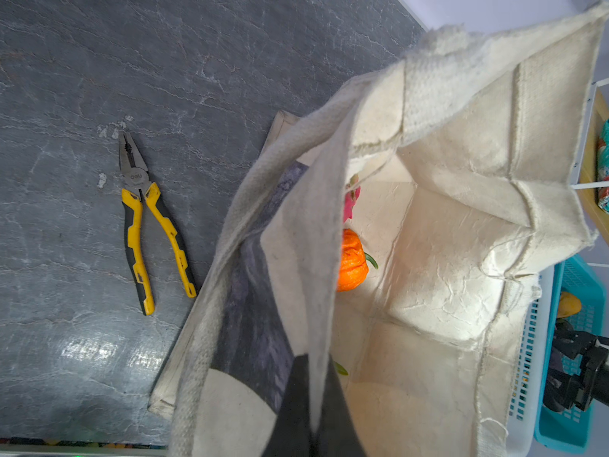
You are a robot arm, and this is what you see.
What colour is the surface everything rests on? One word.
Grey
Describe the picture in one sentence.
An open cream-coloured cloth bag with an orange pumpkin-like item inside lies on a dark grey surface beside a pair of yellow and black pliers, with a blue basket at the right edge.
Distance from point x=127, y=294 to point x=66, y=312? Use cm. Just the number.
5.1
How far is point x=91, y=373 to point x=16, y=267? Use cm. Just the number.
11.7
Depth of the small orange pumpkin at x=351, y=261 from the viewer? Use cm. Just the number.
30.9
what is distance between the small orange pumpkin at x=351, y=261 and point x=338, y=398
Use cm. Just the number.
24.5
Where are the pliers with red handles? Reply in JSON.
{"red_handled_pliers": null, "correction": "the pliers have yellow and black handles", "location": "on the dark surface, left of the cloth bag"}
